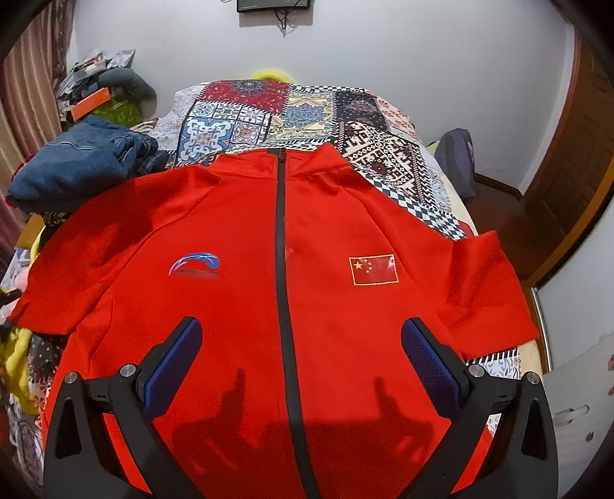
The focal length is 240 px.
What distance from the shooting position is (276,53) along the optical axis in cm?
92.9

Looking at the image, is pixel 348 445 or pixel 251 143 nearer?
pixel 348 445

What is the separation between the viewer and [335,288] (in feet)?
0.759

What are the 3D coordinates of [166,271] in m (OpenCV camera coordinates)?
(-0.144, 0.020, 0.222)

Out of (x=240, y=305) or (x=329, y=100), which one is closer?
(x=240, y=305)

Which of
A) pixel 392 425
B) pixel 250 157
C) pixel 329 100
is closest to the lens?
pixel 392 425

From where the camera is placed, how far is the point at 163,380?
66mm

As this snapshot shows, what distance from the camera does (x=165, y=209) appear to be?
0.281 m

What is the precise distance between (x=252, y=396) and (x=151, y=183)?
11.02 inches

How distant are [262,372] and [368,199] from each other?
270 millimetres

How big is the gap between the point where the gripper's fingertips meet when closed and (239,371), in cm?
8.1

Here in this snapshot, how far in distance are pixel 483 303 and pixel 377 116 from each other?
1.648 feet

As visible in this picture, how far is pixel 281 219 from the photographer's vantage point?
275 mm

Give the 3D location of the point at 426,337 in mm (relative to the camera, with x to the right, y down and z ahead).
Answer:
(55, 37, 88)

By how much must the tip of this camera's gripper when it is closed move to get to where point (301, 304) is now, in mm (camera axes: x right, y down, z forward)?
(-1, 11, 85)

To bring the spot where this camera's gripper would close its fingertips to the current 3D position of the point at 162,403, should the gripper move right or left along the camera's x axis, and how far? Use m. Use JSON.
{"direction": "left", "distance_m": 0.052}

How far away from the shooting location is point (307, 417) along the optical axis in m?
0.140

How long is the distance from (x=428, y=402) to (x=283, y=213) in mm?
254

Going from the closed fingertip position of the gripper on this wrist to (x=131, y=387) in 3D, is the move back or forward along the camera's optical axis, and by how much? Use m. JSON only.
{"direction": "back", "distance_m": 0.076}

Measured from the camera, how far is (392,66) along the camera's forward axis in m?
0.899

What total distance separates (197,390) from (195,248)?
6.12 inches

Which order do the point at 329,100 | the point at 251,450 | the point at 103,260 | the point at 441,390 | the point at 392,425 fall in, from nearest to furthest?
the point at 441,390 < the point at 251,450 < the point at 392,425 < the point at 103,260 < the point at 329,100

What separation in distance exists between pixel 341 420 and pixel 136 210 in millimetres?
320

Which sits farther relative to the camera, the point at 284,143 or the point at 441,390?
the point at 284,143

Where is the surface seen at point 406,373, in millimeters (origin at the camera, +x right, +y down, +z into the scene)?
(92, 106, 173)

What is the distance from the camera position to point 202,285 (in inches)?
8.51

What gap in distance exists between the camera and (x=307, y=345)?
0.187m
